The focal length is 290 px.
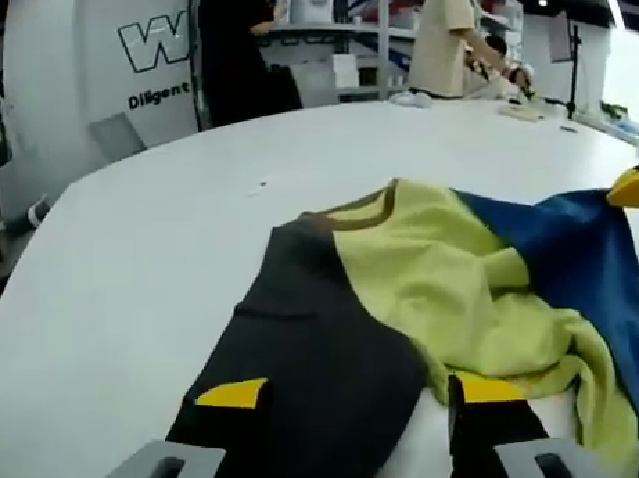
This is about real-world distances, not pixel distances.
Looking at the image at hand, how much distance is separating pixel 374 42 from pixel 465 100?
1911 mm

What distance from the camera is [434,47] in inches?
43.70

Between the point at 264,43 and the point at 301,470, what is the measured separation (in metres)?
2.815

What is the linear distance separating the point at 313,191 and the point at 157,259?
0.674 ft

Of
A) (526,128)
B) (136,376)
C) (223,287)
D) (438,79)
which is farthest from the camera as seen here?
(438,79)

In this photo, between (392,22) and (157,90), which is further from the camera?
(392,22)

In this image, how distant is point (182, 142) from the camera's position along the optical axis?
762mm

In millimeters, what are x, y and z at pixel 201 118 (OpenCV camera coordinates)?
(-1017, -1006, 2201)

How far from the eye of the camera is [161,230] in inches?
12.86

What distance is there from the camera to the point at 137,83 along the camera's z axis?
5.839 feet

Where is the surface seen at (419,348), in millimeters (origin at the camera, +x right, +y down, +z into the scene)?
(53, 59, 145)

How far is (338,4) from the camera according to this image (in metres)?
2.286

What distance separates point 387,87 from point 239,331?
267.4cm

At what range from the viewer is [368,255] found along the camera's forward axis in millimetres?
214

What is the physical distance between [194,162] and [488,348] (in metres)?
0.580

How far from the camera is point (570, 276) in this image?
0.156 metres

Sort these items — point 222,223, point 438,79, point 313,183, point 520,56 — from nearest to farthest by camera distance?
point 222,223, point 313,183, point 438,79, point 520,56

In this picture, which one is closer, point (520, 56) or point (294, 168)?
point (294, 168)

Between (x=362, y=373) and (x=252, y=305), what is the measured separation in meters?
0.098

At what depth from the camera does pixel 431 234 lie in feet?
0.717

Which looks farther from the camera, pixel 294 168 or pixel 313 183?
pixel 294 168

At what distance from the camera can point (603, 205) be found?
0.155 metres

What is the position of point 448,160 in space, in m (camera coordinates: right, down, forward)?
(0.215, -0.137, 0.454)
